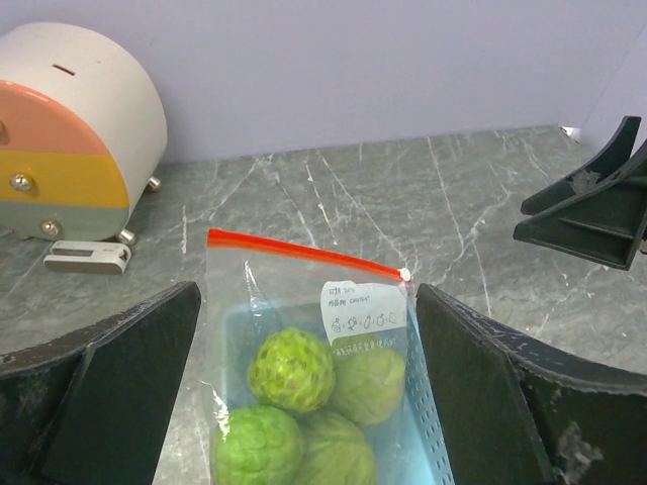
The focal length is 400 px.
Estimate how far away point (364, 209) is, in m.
0.67
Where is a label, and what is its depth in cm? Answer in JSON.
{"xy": [356, 308], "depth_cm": 36.4}
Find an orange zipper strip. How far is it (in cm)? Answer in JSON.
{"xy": [218, 237], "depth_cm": 29.0}
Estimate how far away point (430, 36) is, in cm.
66.0
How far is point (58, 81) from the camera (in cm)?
42.1
